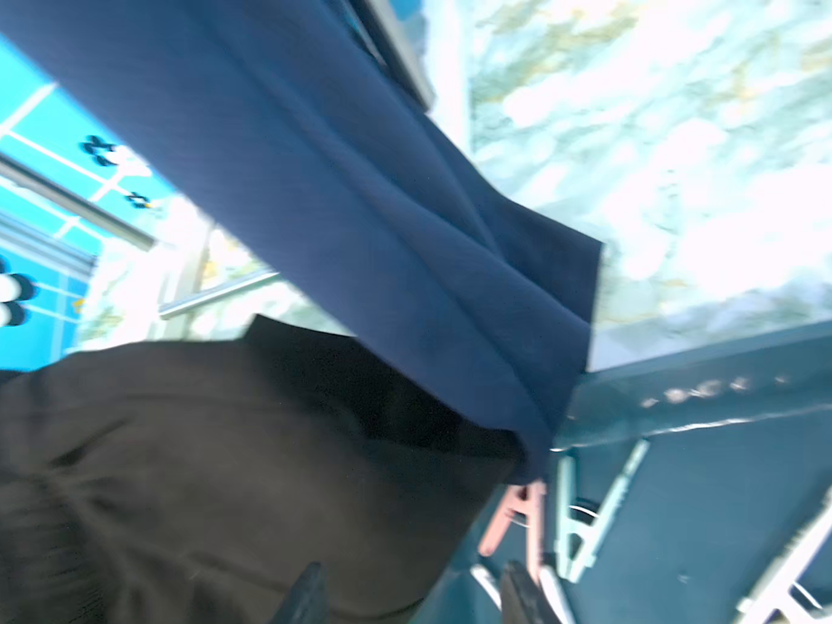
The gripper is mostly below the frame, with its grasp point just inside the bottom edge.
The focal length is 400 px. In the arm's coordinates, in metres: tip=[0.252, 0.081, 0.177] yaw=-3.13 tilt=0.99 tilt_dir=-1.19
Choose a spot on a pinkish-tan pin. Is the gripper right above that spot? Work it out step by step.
Pinkish-tan pin: pixel (507, 513)
Going straight down, the gripper lands at: (543, 568)
Gap right in the picture ≈ -0.016 m
Gap up in the picture ≈ 0.026 m
Picture right, in the arm's axes = (cos(yaw), sin(yaw)) = (cos(-3.13), sin(-3.13)) = (-1.000, -0.012)
Picture up, in the arm's axes = (-sin(yaw), cos(yaw)) = (0.012, -1.000)
Move = gap right × picture right + gap up × picture up = -0.016 × (-1.000, -0.012) + 0.026 × (0.012, -1.000) = (0.016, -0.026) m
Target = tip + move = (0.252, 0.081) + (0.016, -0.026) = (0.268, 0.055) m
Length of the move = √(0.016² + (-0.026)²) = 0.031 m
Lined up (within 0.02 m)? 0.031 ≥ 0.02, so no
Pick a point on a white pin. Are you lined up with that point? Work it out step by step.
White pin: pixel (799, 553)
Going straight down, the gripper lands at: (543, 568)
Gap right in the picture ≈ 0.108 m
Gap up in the picture ≈ 0.007 m
Picture right, in the arm's axes = (cos(yaw), sin(yaw)) = (cos(-3.13), sin(-3.13)) = (-1.000, -0.012)
Picture up, in the arm's axes = (-sin(yaw), cos(yaw)) = (0.012, -1.000)
Move = gap right × picture right + gap up × picture up = 0.108 × (-1.000, -0.012) + 0.007 × (0.012, -1.000) = (-0.108, -0.008) m
Target = tip + move = (0.252, 0.081) + (-0.108, -0.008) = (0.144, 0.073) m
Length of the move = √((-0.108)² + (-0.008)²) = 0.108 m
Lined up (within 0.02 m)? 0.108 ≥ 0.02, so no
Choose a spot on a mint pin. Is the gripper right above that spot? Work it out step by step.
Mint pin: pixel (562, 528)
Going straight down, the gripper lands at: (543, 568)
Gap right in the picture ≈ 0.013 m
Gap up in the picture ≈ 0.019 m
Picture right, in the arm's axes = (cos(yaw), sin(yaw)) = (cos(-3.13), sin(-3.13)) = (-1.000, -0.012)
Picture up, in the arm's axes = (-sin(yaw), cos(yaw)) = (0.012, -1.000)
Move = gap right × picture right + gap up × picture up = 0.013 × (-1.000, -0.012) + 0.019 × (0.012, -1.000) = (-0.013, -0.019) m
Target = tip + move = (0.252, 0.081) + (-0.013, -0.019) = (0.239, 0.062) m
Length of the move = √((-0.013)² + (-0.019)²) = 0.023 m
Lined up (within 0.02 m)? 0.023 ≥ 0.02, so no
